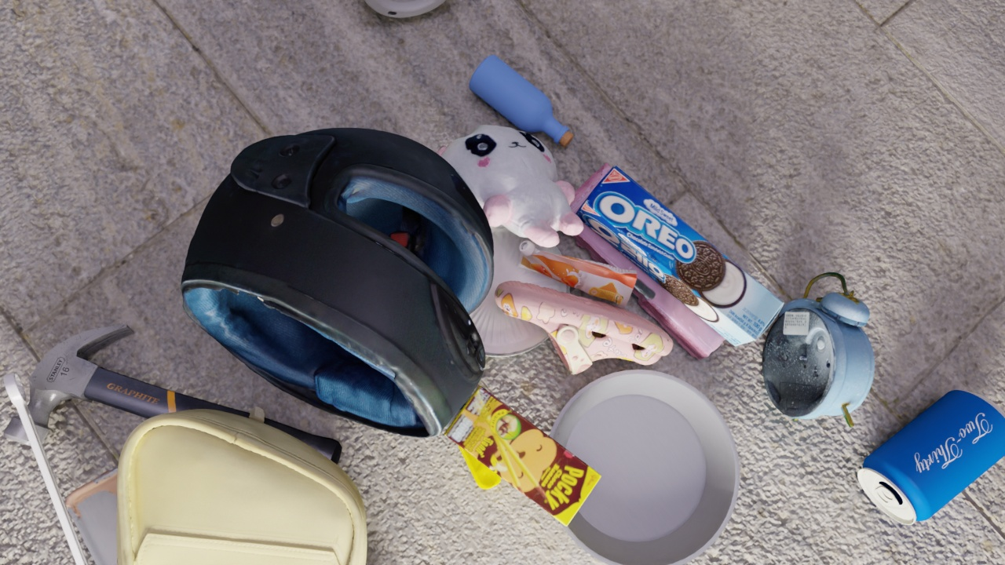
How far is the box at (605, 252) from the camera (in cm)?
80.2
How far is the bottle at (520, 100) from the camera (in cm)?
81.9
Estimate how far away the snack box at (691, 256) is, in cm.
75.5
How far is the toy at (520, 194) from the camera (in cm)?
74.9
